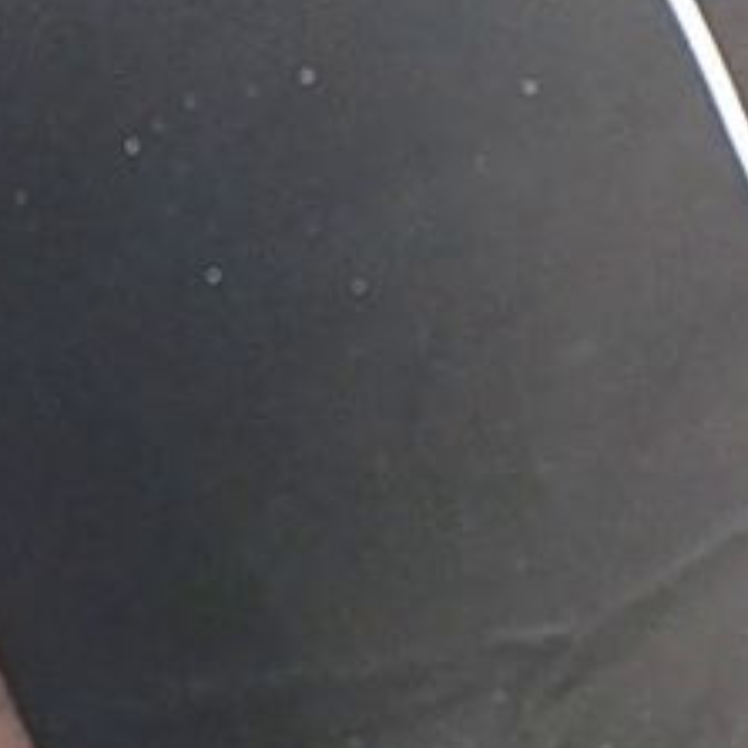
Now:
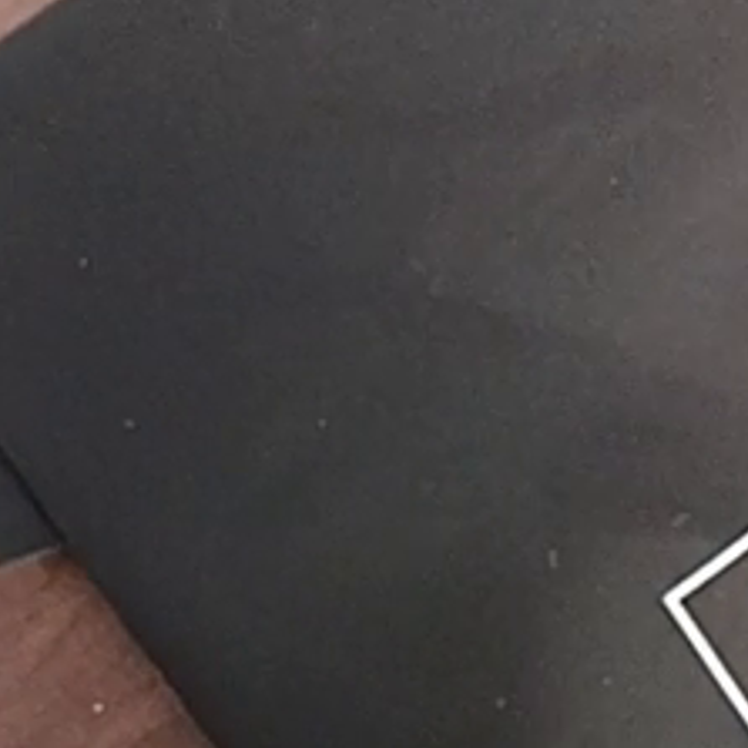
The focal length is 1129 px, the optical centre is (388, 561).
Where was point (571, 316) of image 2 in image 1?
out of view
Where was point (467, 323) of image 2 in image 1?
out of view
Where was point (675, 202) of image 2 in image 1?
out of view
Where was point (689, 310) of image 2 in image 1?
out of view
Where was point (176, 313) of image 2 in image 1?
out of view
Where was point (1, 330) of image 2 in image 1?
out of view
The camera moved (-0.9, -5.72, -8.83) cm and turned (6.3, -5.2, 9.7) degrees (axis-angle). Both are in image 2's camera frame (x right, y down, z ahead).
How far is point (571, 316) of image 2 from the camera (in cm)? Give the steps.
Match in image 1: out of view, so can't triangulate
Depth by eye ≈ 18.2 cm
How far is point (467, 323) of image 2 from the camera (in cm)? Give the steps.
Match in image 1: out of view, so can't triangulate
Depth by eye ≈ 18.4 cm
